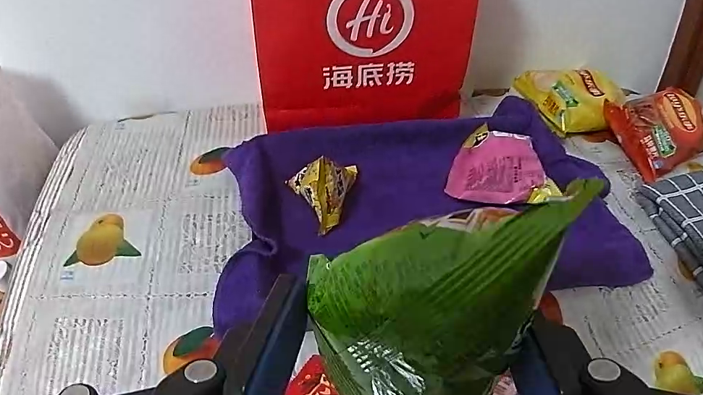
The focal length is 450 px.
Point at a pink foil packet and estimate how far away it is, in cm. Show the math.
Pixel: (493, 169)
Endpoints: (454, 158), (554, 183)
Span in the image = √((554 - 454)² + (183 - 158)²) = 103 px
Actual span ≈ 10.4 cm
Depth = focal length × actual span / span in the image = 450 × 10.4 / 103 = 45.4 cm
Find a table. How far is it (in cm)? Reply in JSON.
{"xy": [119, 320], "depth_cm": 30.4}
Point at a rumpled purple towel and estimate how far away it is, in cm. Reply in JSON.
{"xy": [407, 191], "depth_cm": 44.7}
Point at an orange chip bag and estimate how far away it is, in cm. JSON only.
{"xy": [662, 129], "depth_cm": 50.2}
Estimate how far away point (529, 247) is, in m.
0.072
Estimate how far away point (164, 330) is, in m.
0.306
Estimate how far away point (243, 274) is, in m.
0.316
